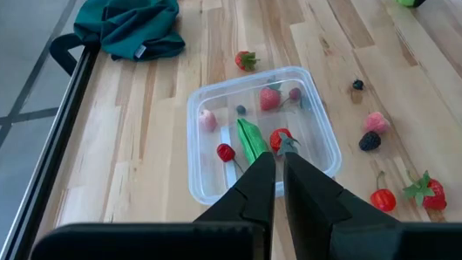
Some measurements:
The small dark berry near 357,85 vs. the cherry near 226,151: which is farther from the gripper fingertips? -> small dark berry
How should the green pod near 253,140 be displaced, using the camera's left/right, up/down and forward/back directions, so that it sits where the pink fruit near 377,122 is? Use m. -> right: 0.168, up: 0.024, back: 0.013
Would the gripper's fingertips be past the strawberry near 431,192 after a 0.3 m push forward? True or false? -> true
Could you check whether the gripper is right or left of the blackberry near 369,140 in this image? -> left
right or left: where does the green pod near 253,140 have to go to get to the strawberry near 431,192? -> right
In which vertical direction within the image would the gripper move toward the strawberry near 431,192? -> down
Up or down in the image: which way must the blackberry near 369,140 move to reach the small dark berry near 357,85? -> up
do the fingertips overshoot the blackberry near 369,140 when the gripper goes 0.2 m forward? True or false? -> false
